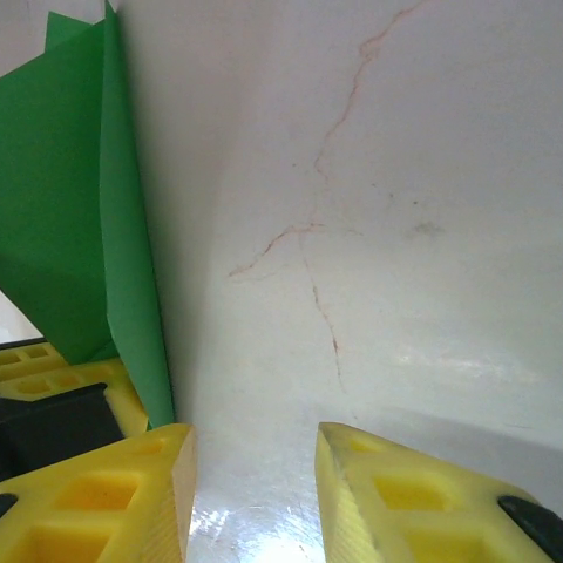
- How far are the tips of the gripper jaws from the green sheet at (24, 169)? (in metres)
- about 0.127 m
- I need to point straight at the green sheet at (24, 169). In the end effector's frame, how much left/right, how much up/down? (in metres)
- 0.081 m left, 0.035 m up
